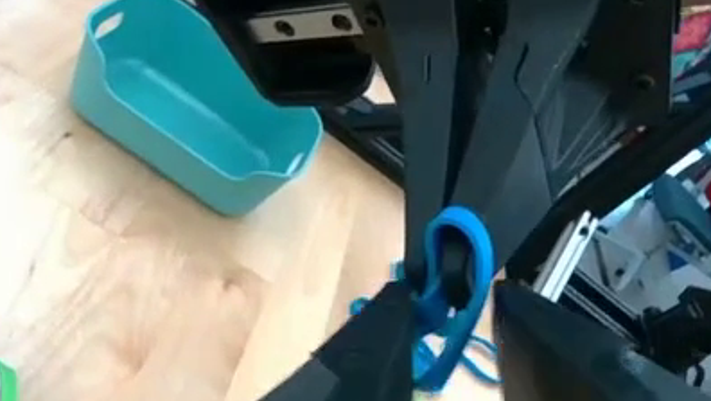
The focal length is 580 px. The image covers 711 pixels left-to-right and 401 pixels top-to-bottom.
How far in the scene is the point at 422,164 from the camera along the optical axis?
11.1 cm

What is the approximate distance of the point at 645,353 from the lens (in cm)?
65.6

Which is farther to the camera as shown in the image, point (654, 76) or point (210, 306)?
point (210, 306)

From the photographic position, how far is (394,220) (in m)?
0.531

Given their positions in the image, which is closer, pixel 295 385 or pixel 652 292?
pixel 295 385

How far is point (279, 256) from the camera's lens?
1.345ft

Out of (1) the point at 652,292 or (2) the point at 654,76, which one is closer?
(2) the point at 654,76

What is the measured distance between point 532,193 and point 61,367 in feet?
0.818

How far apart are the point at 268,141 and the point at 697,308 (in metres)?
0.516

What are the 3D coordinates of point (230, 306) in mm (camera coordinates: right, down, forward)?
(-75, 64, 357)

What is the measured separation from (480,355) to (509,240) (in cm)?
40.2

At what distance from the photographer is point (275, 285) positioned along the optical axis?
1.284 ft

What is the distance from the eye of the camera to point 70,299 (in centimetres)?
30.0

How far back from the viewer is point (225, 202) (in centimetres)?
38.6

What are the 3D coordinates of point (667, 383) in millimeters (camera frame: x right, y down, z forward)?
(36, 21, 64)

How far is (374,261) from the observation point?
47.4cm

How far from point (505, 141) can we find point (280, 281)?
1.010 ft
